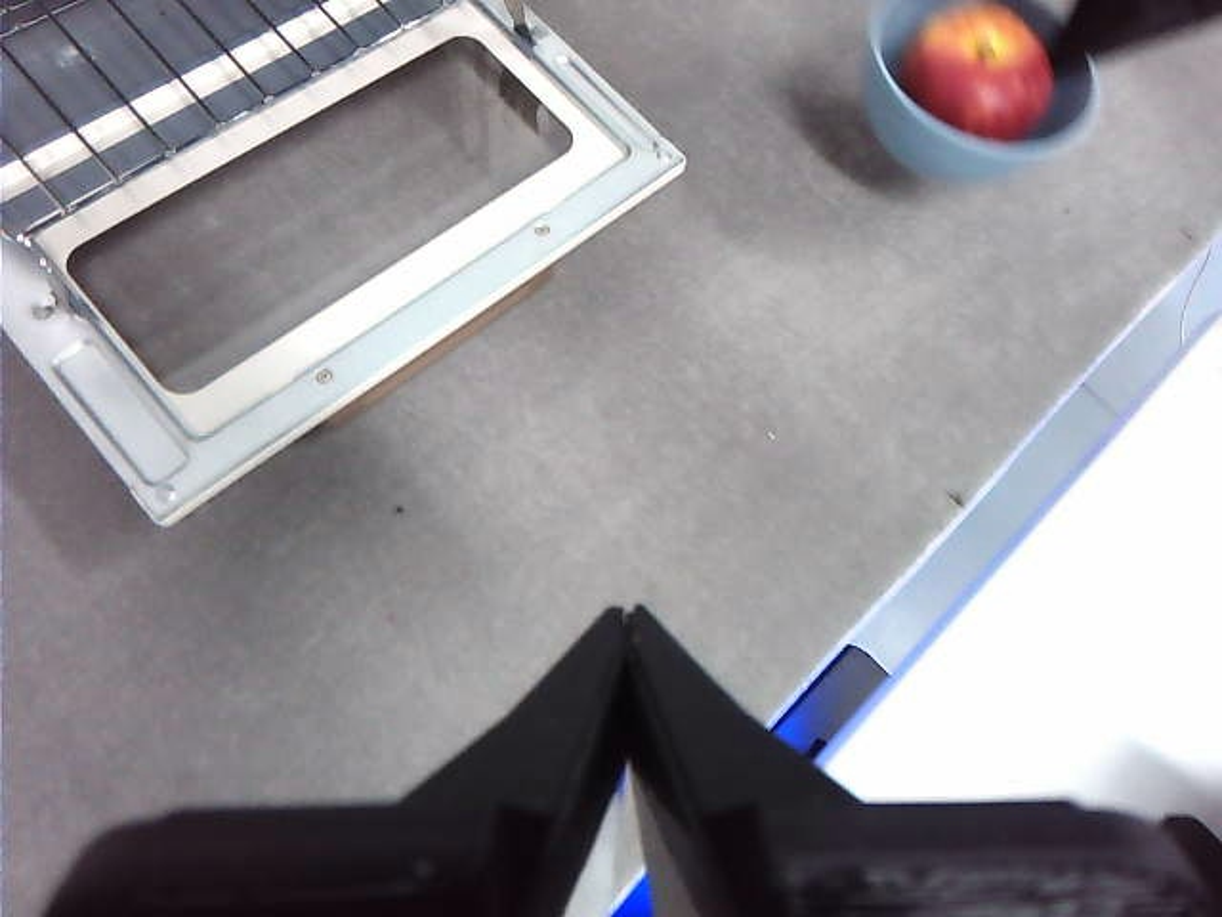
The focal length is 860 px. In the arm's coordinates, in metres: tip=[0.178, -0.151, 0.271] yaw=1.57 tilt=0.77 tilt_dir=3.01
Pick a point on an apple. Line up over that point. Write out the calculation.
Apple: pixel (978, 67)
Spot straight below the gripper: (551, 778)
Error right in the picture: about 0.208 m
Error up in the picture: about 0.342 m
Picture right, in the arm's axes = (cos(yaw), sin(yaw)) = (cos(1.57), sin(1.57)) = (0.001, 1.000)
Picture up, in the arm's axes = (-sin(yaw), cos(yaw)) = (-1.000, 0.001)
Move = error right * picture right + error up * picture up = 0.208 * (0.001, 1.000) + 0.342 * (-1.000, 0.001) = (-0.342, 0.208) m
Goal = tip + move = (0.178, -0.151) + (-0.342, 0.208) = (-0.164, 0.057) m
Length of the move = sqrt((-0.342)^2 + 0.208^2) = 0.400 m
Already lined up (within 0.02 m)? 0.400 >= 0.02, so no
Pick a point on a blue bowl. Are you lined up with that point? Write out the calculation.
Blue bowl: pixel (919, 138)
Spot straight below the gripper: (551, 778)
Error right in the picture: about 0.181 m
Error up in the picture: about 0.313 m
Picture right, in the arm's axes = (cos(yaw), sin(yaw)) = (cos(1.57), sin(1.57)) = (0.001, 1.000)
Picture up, in the arm's axes = (-sin(yaw), cos(yaw)) = (-1.000, 0.001)
Move = error right * picture right + error up * picture up = 0.181 * (0.001, 1.000) + 0.313 * (-1.000, 0.001) = (-0.313, 0.181) m
Goal = tip + move = (0.178, -0.151) + (-0.313, 0.181) = (-0.135, 0.030) m
Length of the move = sqrt((-0.313)^2 + 0.181^2) = 0.362 m
Lined up (within 0.02 m)? 0.362 >= 0.02, so no
